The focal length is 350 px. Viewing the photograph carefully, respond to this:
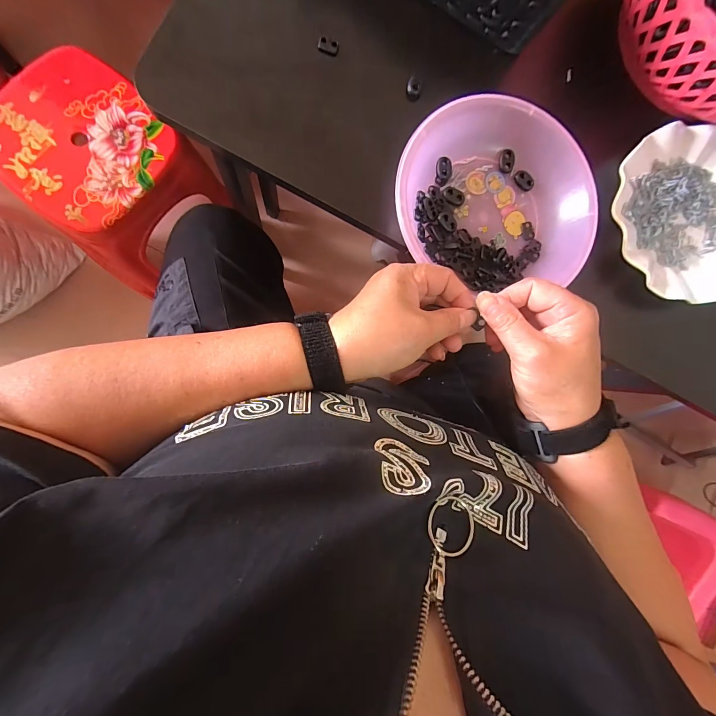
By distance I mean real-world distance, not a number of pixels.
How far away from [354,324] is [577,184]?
27.9 cm

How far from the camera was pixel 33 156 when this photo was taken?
0.556m

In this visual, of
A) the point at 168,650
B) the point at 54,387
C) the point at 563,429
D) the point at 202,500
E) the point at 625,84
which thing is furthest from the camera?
the point at 625,84

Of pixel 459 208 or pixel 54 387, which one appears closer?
pixel 54 387

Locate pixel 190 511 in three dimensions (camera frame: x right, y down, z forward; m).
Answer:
(-0.066, 0.060, 0.138)

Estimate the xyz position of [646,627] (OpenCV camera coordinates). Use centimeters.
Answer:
(16.9, 15.8, 20.6)

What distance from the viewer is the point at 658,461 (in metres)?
1.155

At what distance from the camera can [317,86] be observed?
1.086 feet

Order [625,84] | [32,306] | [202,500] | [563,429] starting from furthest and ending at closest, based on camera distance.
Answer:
[32,306], [625,84], [563,429], [202,500]

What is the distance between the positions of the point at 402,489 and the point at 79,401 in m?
0.191

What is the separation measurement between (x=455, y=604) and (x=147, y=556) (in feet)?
0.443

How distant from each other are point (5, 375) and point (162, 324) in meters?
0.254

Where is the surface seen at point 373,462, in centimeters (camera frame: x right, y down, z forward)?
(0.8, 5.3, 17.8)

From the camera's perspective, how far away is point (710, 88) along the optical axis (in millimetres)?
313

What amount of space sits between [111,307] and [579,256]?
3.874 feet

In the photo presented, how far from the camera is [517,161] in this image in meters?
0.350

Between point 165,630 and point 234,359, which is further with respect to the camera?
point 234,359

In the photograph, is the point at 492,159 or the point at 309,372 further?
the point at 492,159

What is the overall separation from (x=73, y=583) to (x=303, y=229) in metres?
1.027

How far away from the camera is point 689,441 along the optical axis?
111.2cm

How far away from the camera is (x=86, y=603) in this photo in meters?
0.112

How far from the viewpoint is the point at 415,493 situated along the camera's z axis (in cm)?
17.2

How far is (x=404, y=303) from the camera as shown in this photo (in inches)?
9.51
